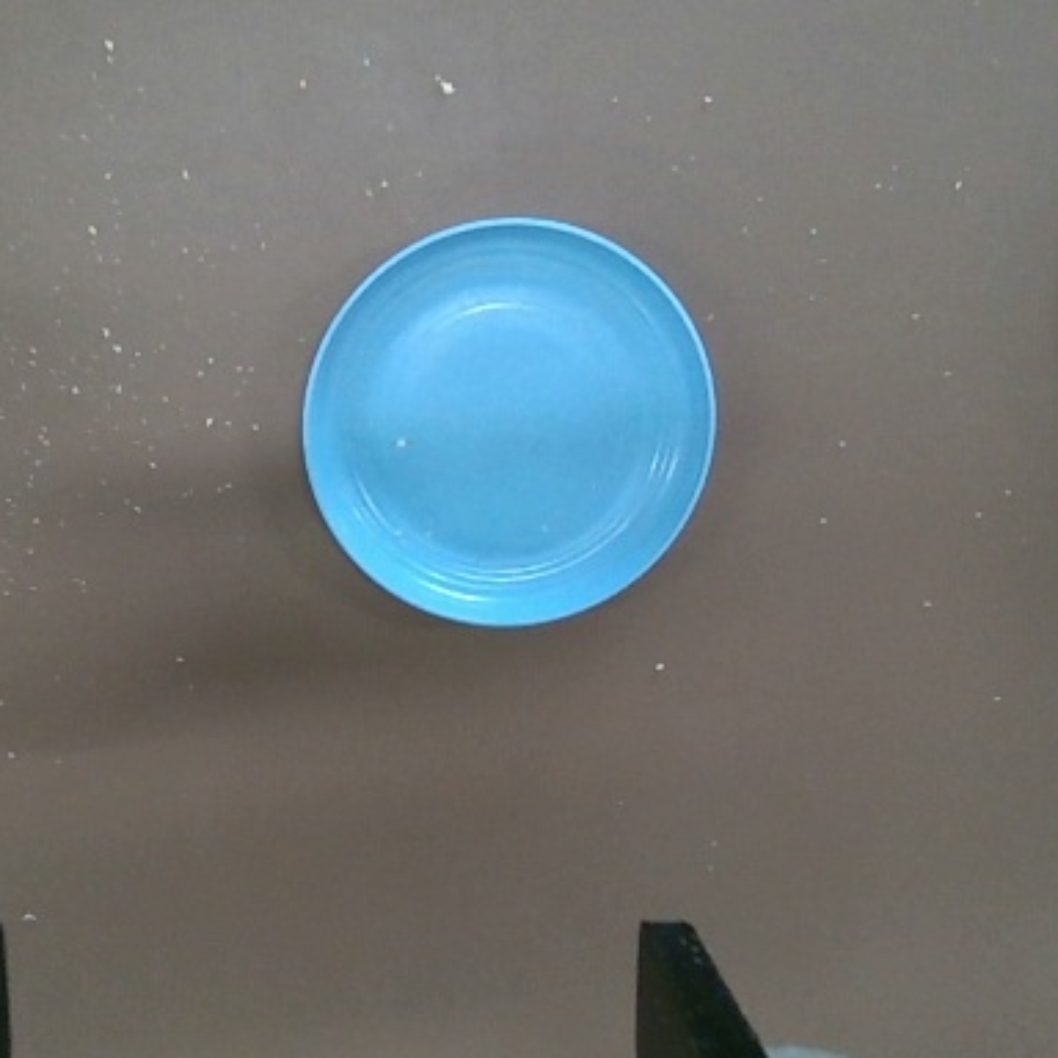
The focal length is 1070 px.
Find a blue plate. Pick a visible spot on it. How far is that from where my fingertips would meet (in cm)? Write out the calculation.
Where the fingertips would meet: at (328, 944), depth ≈ 16.4 cm
Blue plate: at (511, 420), depth ≈ 52.8 cm
Forward = object depth - fingertip depth = 52.8 - 16.4 = 36.4 cm
Right of the fingertips ≈ 6.7 cm
Down from the fingertips ≈ -12.2 cm
Total distance = √(forward² + right² + down²) = √(36.4² + 6.7² + (-12.2)²) = 39.0 cm
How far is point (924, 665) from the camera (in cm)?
57.7
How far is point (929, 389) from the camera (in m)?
0.537
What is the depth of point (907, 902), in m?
0.617
